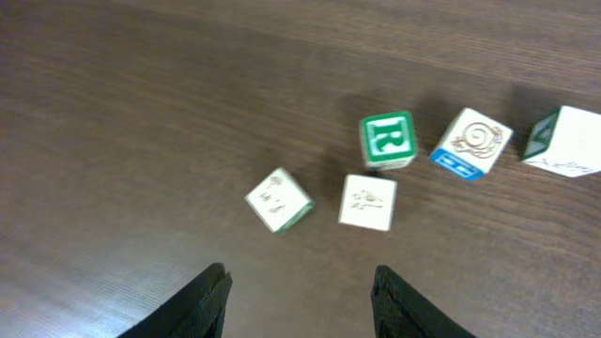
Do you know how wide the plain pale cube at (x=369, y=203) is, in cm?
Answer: 3.1 centimeters
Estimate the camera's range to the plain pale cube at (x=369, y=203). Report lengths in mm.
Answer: 185 millimeters
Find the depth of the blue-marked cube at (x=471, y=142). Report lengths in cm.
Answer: 18.1 centimeters
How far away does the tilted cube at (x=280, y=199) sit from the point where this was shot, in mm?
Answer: 195 millimeters
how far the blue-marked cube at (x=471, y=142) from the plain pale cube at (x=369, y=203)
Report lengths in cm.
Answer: 7.1 centimeters
